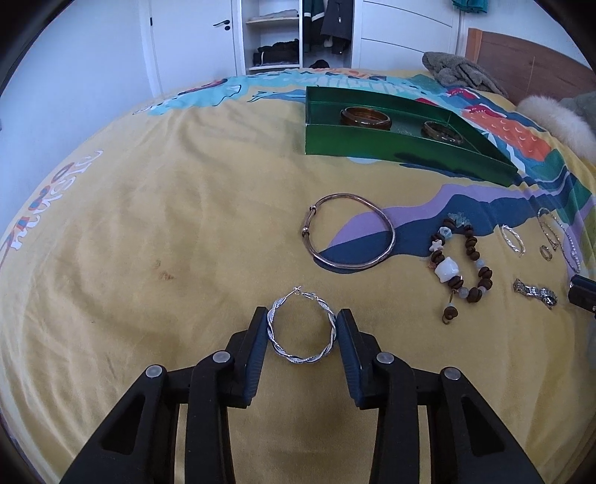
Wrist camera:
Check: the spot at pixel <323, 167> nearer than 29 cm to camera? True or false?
true
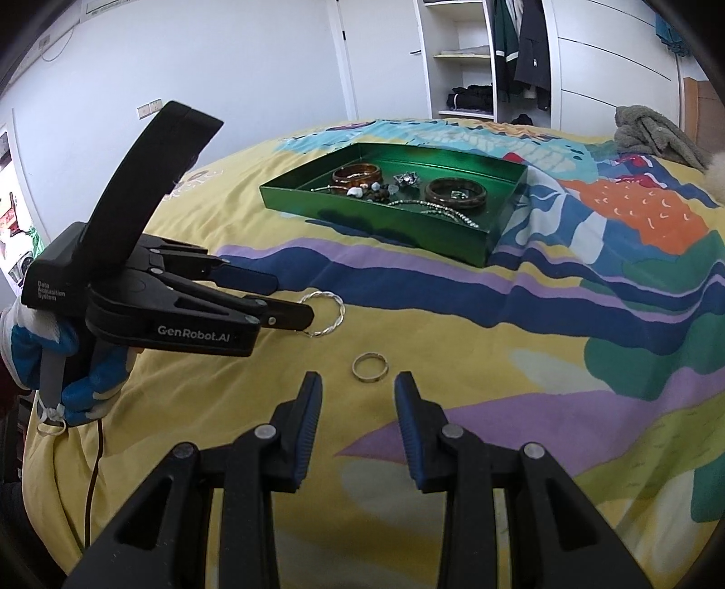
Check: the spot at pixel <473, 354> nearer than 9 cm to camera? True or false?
false
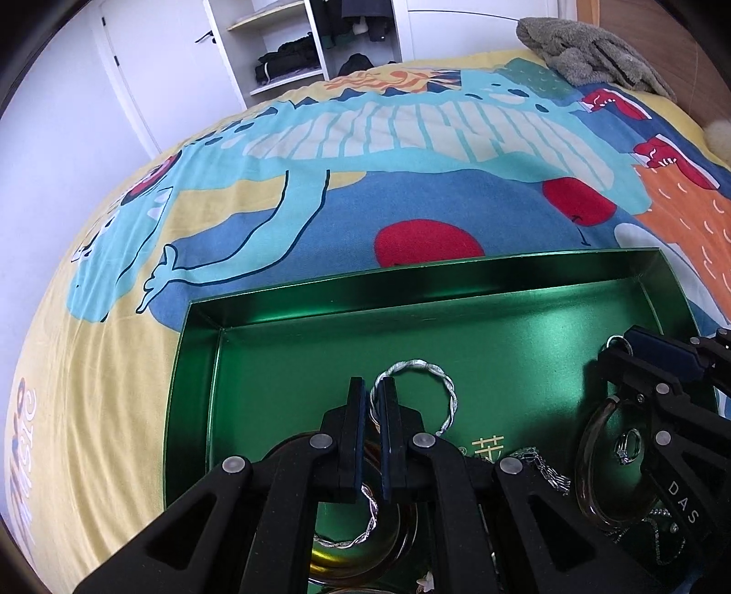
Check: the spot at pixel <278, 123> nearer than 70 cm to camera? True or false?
true
